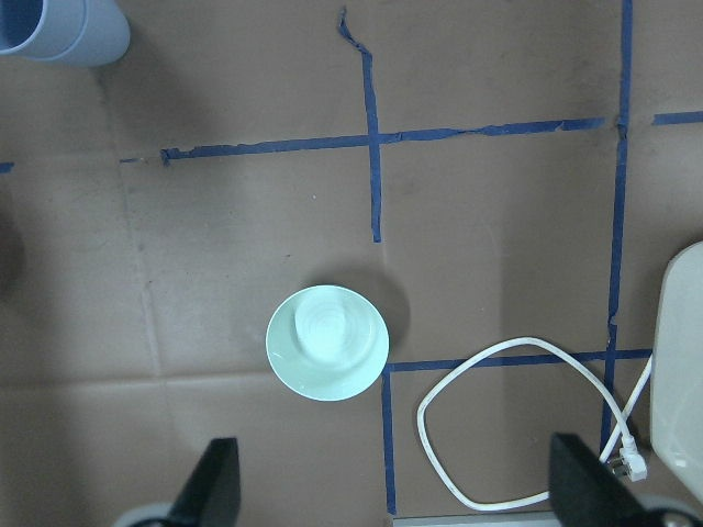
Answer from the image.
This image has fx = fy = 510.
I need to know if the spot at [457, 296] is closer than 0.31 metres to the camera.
No
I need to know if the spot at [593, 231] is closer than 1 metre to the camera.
Yes
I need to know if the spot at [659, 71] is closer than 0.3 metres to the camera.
No
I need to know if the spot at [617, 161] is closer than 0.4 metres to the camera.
No
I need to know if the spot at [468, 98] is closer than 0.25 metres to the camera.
No
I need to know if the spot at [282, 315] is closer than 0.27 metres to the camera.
No
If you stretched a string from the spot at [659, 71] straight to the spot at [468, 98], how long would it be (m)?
0.177 metres
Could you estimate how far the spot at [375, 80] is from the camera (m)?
0.474 metres
